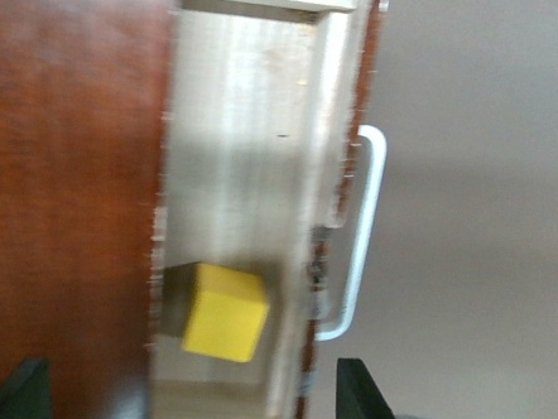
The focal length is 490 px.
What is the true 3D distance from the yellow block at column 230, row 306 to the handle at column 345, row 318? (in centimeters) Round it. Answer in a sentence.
The real-world distance between the yellow block at column 230, row 306 and the handle at column 345, row 318 is approximately 25 cm.
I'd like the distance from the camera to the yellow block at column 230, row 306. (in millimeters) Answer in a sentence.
From the lens, the yellow block at column 230, row 306 is about 334 mm away.
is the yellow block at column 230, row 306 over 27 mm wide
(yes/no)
Yes
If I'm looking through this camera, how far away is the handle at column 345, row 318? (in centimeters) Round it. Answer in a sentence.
The handle at column 345, row 318 lies at roughly 54 cm from the camera.
